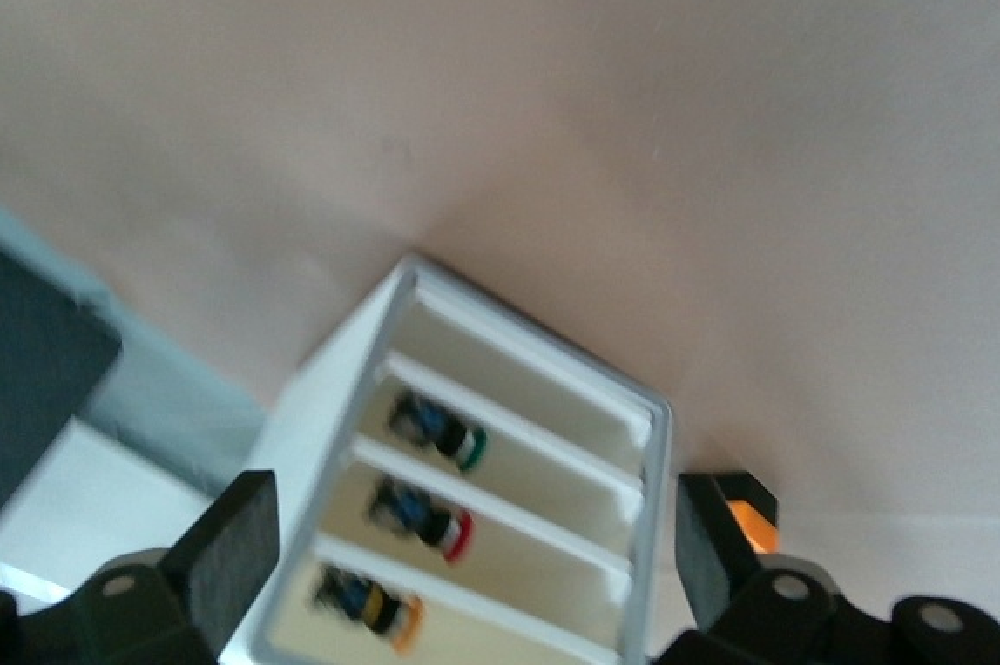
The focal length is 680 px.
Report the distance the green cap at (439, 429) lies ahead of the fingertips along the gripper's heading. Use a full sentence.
The approach depth from the fingertips to the green cap at (439, 429) is about 35.8 centimeters.
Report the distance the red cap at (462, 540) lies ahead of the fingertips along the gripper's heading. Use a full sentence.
The approach depth from the fingertips to the red cap at (462, 540) is about 33.2 centimeters.
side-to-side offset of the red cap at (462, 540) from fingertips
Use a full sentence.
The lateral move that lines the hand up with the red cap at (462, 540) is 3.4 centimeters left.
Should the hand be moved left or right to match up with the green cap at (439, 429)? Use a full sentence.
To center on the green cap at (439, 429), the arm must translate left.
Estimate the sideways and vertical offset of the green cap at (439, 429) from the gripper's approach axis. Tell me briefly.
Go 5.3 centimeters left and 10.7 centimeters down.
